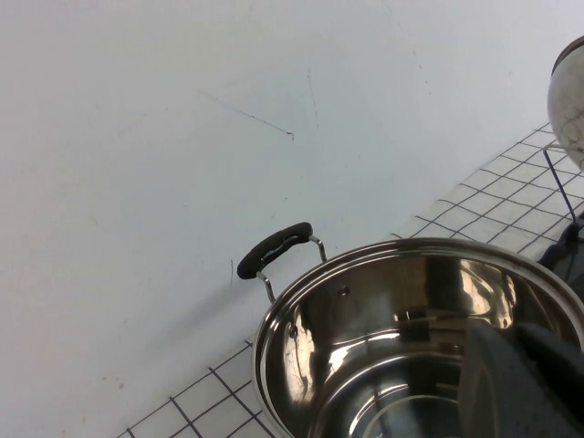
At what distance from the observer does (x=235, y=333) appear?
0.61m

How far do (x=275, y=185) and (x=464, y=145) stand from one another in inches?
12.60

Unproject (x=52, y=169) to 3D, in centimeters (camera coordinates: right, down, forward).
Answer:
(-18.2, -4.4, 42.8)

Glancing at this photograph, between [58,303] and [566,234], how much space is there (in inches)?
20.45

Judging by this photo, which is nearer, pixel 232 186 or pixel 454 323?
pixel 454 323

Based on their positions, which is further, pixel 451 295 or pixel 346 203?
pixel 346 203

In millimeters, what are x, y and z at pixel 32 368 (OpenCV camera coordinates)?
(-218, 121, 473)

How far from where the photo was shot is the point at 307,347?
468 millimetres

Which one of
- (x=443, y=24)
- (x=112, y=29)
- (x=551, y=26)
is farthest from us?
(x=551, y=26)

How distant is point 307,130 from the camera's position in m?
0.57

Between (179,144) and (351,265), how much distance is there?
185mm

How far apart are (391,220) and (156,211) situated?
33.4 cm

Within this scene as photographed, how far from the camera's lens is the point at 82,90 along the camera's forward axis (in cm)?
42.3

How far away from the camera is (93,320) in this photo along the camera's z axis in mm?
495

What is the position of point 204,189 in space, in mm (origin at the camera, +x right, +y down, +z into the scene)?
(-79, -35, 519)

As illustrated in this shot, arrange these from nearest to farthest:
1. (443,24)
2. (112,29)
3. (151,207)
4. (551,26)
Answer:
(112,29) → (151,207) → (443,24) → (551,26)

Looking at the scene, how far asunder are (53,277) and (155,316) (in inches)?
4.33

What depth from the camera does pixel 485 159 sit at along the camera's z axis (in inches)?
31.49

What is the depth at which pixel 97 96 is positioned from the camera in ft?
1.41

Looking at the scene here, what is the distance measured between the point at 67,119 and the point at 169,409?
0.30 m

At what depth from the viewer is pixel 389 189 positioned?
0.69 metres

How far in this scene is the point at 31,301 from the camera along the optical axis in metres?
0.45

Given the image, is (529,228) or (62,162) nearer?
(62,162)
